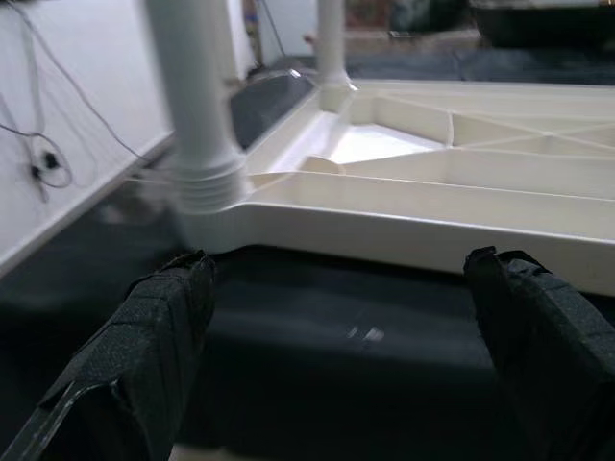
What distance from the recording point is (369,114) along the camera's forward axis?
0.446 m

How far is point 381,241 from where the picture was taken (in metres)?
0.222

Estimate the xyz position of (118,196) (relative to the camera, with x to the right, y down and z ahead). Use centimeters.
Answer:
(-16.3, -2.6, 32.8)

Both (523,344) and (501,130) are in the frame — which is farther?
(501,130)

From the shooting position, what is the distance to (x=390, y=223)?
213 millimetres

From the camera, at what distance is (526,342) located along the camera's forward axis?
76 millimetres

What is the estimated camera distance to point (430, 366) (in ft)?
0.578

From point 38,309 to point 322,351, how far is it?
0.163 m

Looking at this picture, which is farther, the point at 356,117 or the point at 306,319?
the point at 356,117

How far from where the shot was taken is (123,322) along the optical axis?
6.8 cm

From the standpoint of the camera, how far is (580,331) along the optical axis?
64mm

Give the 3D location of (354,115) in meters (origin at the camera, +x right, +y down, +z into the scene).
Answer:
(0.051, -0.130, 0.449)

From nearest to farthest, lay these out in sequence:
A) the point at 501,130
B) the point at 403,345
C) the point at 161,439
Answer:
1. the point at 161,439
2. the point at 403,345
3. the point at 501,130

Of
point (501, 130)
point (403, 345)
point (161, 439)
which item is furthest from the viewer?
point (501, 130)

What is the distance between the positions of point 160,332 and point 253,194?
176 millimetres

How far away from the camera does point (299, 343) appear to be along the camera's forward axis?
0.189m

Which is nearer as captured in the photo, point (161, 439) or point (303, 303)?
point (161, 439)

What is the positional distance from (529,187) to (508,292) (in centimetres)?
23.5

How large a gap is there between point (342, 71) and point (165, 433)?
1.627 feet

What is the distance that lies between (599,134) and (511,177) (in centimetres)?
12.5

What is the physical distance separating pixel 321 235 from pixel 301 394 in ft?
0.294

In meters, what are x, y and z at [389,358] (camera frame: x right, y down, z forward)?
(0.037, 0.061, 0.180)

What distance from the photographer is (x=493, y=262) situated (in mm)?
89
